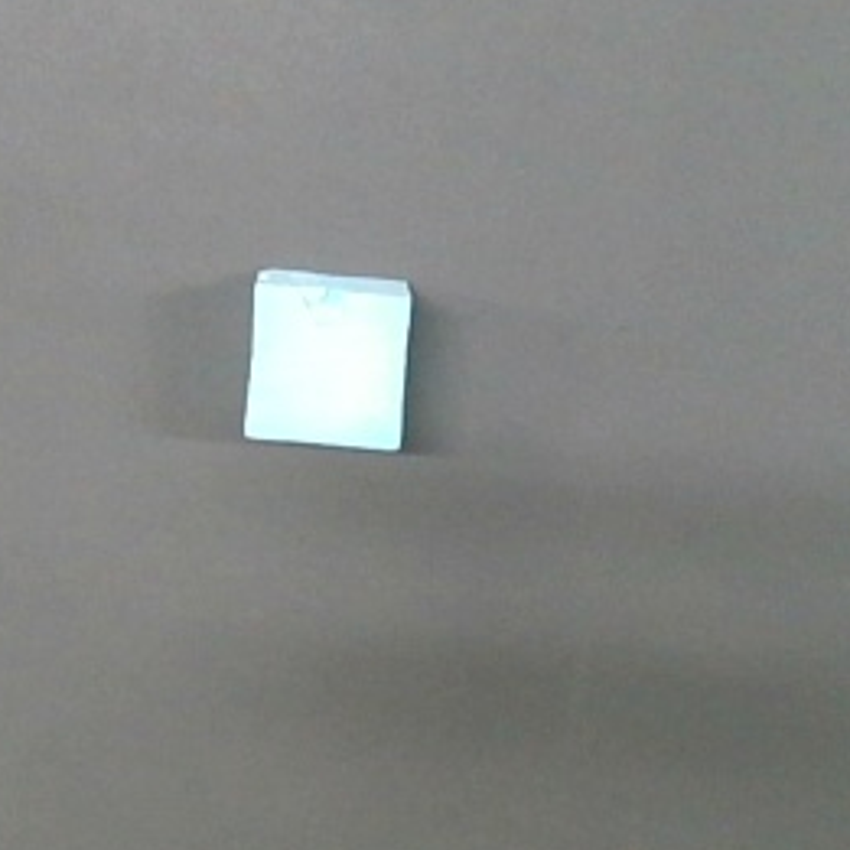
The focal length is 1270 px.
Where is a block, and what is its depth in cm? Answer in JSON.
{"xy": [333, 333], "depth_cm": 46.8}
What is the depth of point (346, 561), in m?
0.554
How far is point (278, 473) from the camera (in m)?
0.545
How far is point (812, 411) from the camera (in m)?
0.525
